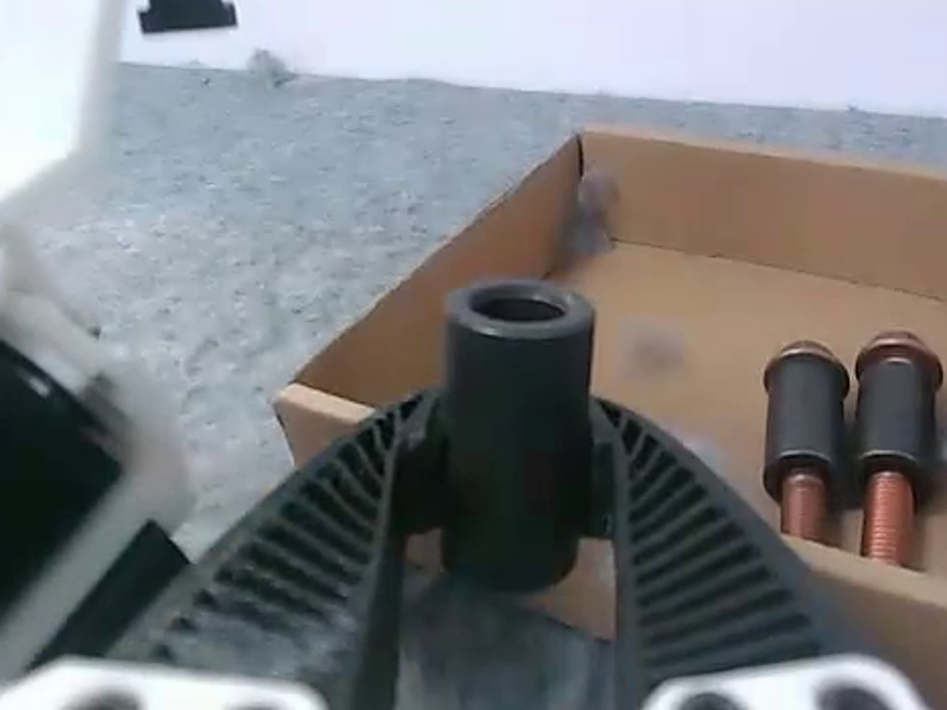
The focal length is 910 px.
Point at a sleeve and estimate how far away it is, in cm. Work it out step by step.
Location: (516, 424)
Opposite edges: (516, 591), (520, 280)
Span in pixels = √((520 - 516)² + (591 - 280)²) = 311 px
True span ≈ 3.9 cm
Distance from the camera = focal length × true span / span in pixels = 910 × 3.9 / 311 = 11.4 cm
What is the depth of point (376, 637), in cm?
8.4
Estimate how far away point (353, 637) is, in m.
0.08
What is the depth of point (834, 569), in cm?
14.6
